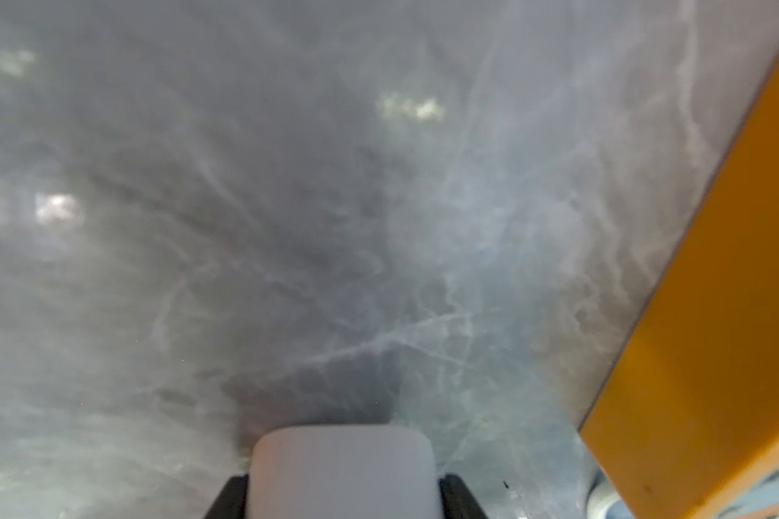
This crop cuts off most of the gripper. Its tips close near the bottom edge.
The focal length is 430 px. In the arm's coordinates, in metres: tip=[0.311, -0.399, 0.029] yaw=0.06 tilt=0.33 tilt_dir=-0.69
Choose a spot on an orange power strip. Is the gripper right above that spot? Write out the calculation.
Orange power strip: at (776, 276)
Going straight down, the gripper lands at: (347, 498)
Error right in the image ≈ 0.068 m
Error up in the image ≈ 0.053 m
Image right, in the arm's axes = (cos(yaw), sin(yaw)) = (cos(0.06), sin(0.06)) = (0.998, 0.060)
Image up, in the arm's axes = (-sin(yaw), cos(yaw)) = (-0.060, 0.998)
Move = error right × image right + error up × image up = 0.068 × (0.998, 0.060) + 0.053 × (-0.060, 0.998) = (0.065, 0.057) m
Target = tip + move = (0.311, -0.399) + (0.065, 0.057) = (0.376, -0.342) m
Distance to move = √(0.065² + 0.057²) = 0.086 m
Lined up (within 0.02 m)? 0.086 ≥ 0.02, so no
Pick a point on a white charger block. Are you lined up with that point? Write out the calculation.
White charger block: at (342, 476)
Going straight down, the gripper lands at: (347, 498)
Error right in the image ≈ -0.002 m
Error up in the image ≈ 0.016 m
Image right, in the arm's axes = (cos(yaw), sin(yaw)) = (cos(0.06), sin(0.06)) = (0.998, 0.060)
Image up, in the arm's axes = (-sin(yaw), cos(yaw)) = (-0.060, 0.998)
Move = error right × image right + error up × image up = -0.002 × (0.998, 0.060) + 0.016 × (-0.060, 0.998) = (-0.003, 0.016) m
Target = tip + move = (0.311, -0.399) + (-0.003, 0.016) = (0.308, -0.383) m
Distance to move = √((-0.003)² + 0.016²) = 0.016 m
Lined up (within 0.02 m)? 0.016 < 0.02, so yes
